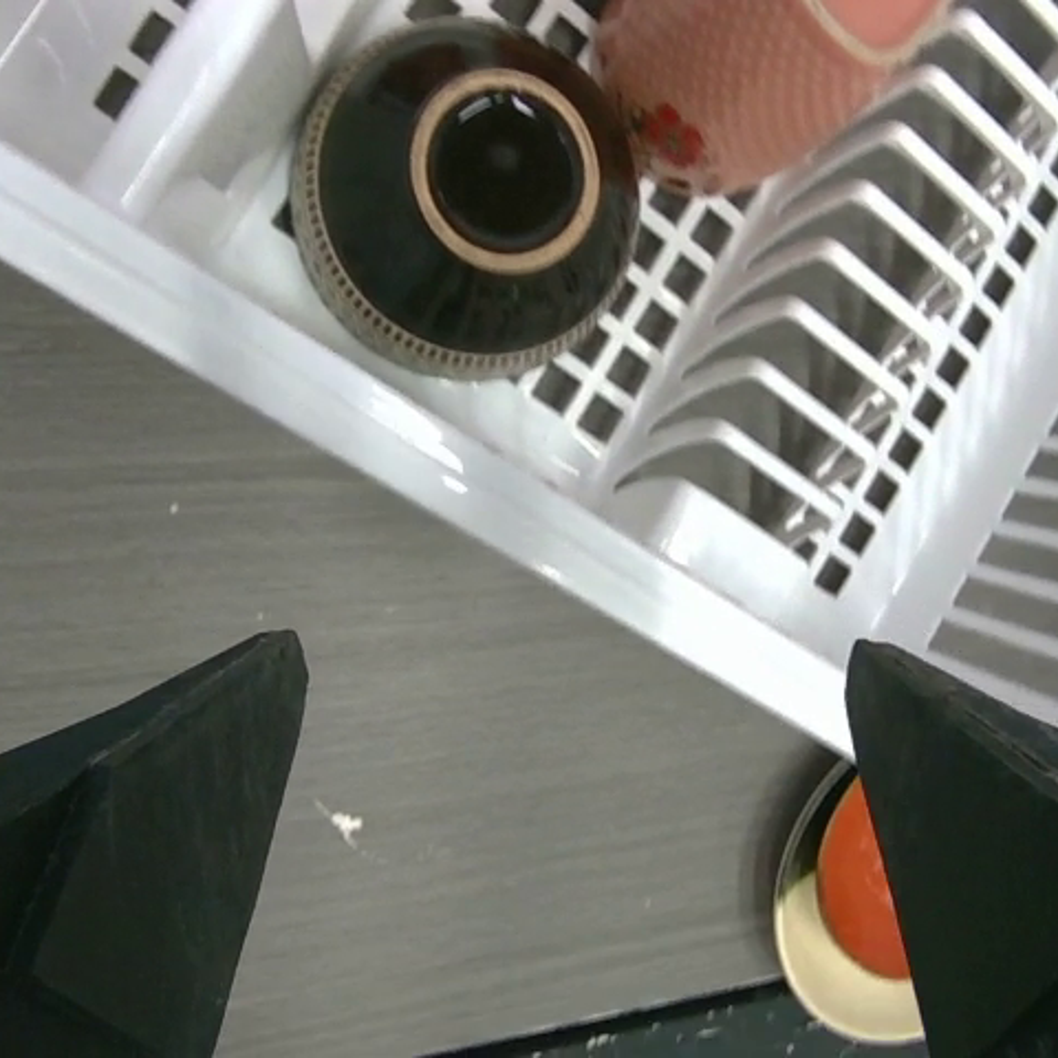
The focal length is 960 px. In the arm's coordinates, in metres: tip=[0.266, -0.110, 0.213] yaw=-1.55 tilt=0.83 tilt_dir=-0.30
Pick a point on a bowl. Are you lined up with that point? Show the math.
Bowl: pixel (461, 181)
Where the gripper would land if lowered straight down: (388, 534)
Error right in the picture: about 0.010 m
Error up in the picture: about 0.103 m
Picture right, in the arm's axes = (cos(yaw), sin(yaw)) = (cos(-1.55), sin(-1.55)) = (0.021, -1.000)
Picture up, in the arm's axes = (-sin(yaw), cos(yaw)) = (1.000, 0.021)
Move = error right * picture right + error up * picture up = 0.010 * (0.021, -1.000) + 0.103 * (1.000, 0.021) = (0.103, -0.008) m
New position = tip + move = (0.266, -0.110) + (0.103, -0.008) = (0.369, -0.118) m
Distance to move = sqrt(0.103^2 + (-0.008)^2) = 0.103 m
Lined up (within 0.02 m)? 0.103 >= 0.02, so no
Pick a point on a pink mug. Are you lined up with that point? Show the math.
Pink mug: pixel (741, 78)
Where the gripper would land if lowered straight down: (388, 534)
Error right in the picture: about 0.085 m
Error up in the picture: about 0.133 m
Picture right, in the arm's axes = (cos(yaw), sin(yaw)) = (cos(-1.55), sin(-1.55)) = (0.021, -1.000)
Picture up, in the arm's axes = (-sin(yaw), cos(yaw)) = (1.000, 0.021)
Move = error right * picture right + error up * picture up = 0.085 * (0.021, -1.000) + 0.133 * (1.000, 0.021) = (0.135, -0.082) m
New position = tip + move = (0.266, -0.110) + (0.135, -0.082) = (0.401, -0.192) m
Distance to move = sqrt(0.135^2 + (-0.082)^2) = 0.158 m
Lined up (within 0.02 m)? 0.158 >= 0.02, so no
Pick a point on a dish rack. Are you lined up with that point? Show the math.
Dish rack: pixel (981, 406)
Where the gripper would land if lowered straight down: (388, 534)
Error right in the picture: about 0.246 m
Error up in the picture: about 0.049 m
Picture right, in the arm's axes = (cos(yaw), sin(yaw)) = (cos(-1.55), sin(-1.55)) = (0.021, -1.000)
Picture up, in the arm's axes = (-sin(yaw), cos(yaw)) = (1.000, 0.021)
Move = error right * picture right + error up * picture up = 0.246 * (0.021, -1.000) + 0.049 * (1.000, 0.021) = (0.054, -0.245) m
New position = tip + move = (0.266, -0.110) + (0.054, -0.245) = (0.320, -0.355) m
Distance to move = sqrt(0.054^2 + (-0.245)^2) = 0.251 m
Lined up (within 0.02 m)? 0.251 >= 0.02, so no
